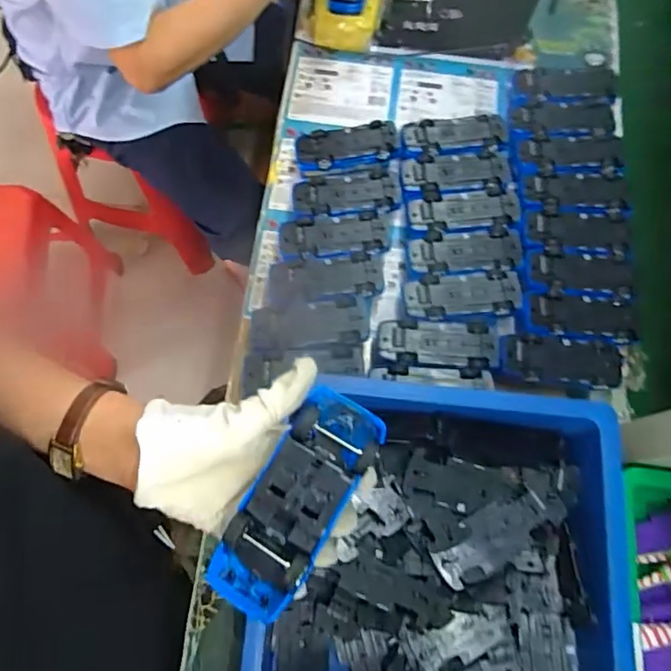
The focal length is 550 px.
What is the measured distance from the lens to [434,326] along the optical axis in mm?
616

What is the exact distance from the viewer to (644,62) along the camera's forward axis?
0.808m

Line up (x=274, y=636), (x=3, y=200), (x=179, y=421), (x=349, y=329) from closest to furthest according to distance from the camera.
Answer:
(x=179, y=421) → (x=274, y=636) → (x=349, y=329) → (x=3, y=200)

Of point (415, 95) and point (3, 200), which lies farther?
point (3, 200)

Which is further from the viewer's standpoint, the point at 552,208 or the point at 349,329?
the point at 552,208

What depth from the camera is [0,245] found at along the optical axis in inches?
39.83

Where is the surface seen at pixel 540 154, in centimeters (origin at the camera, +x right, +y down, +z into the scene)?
(25.2, -22.4, 69.8)

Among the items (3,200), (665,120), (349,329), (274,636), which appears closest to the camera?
(274,636)

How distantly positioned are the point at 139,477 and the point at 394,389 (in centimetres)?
26.6

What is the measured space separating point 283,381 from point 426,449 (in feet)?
0.806

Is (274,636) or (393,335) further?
(393,335)

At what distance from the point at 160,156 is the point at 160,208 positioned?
1.305ft

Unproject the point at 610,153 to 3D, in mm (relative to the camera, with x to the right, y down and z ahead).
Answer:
(336, -225, 703)

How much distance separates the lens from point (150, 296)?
4.599 feet

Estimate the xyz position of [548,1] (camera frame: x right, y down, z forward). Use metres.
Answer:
(0.306, -0.483, 0.813)

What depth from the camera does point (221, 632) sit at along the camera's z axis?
54.4 cm

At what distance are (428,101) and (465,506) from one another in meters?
0.537

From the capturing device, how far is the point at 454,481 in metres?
0.526

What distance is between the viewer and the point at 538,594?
0.540 meters

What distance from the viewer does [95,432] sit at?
330mm

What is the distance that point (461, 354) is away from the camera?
23.79 inches

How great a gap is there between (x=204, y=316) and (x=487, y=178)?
902 millimetres

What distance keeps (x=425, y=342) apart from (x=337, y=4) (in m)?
0.488
